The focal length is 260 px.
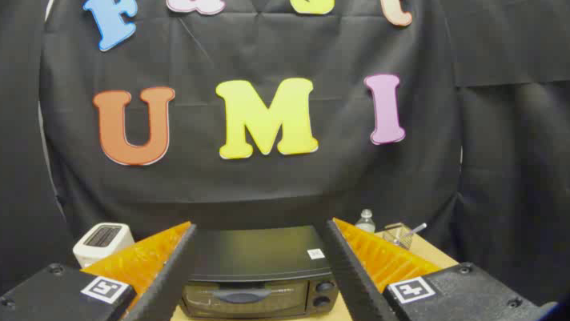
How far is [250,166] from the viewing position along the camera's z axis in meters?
0.92

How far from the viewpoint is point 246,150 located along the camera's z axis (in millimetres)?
908

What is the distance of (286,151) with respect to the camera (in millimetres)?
939

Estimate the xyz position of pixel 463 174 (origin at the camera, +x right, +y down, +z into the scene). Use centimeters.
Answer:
(90.7, 12.1, 107.5)

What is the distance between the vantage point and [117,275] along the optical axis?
80 mm

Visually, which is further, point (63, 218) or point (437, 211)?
point (437, 211)

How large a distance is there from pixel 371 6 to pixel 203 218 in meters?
1.25

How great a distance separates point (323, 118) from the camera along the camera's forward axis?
95.0 centimetres

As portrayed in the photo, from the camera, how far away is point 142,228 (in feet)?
2.81

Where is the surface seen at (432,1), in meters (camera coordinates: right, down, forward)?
(0.832, -0.922, 0.944)

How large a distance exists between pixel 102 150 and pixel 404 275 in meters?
1.02

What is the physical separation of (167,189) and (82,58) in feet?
2.35

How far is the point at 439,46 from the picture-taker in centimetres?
98.8

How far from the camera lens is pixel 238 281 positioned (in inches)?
17.69

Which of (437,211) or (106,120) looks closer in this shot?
(106,120)

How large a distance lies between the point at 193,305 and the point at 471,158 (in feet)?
4.22

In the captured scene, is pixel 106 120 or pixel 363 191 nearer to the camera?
pixel 106 120
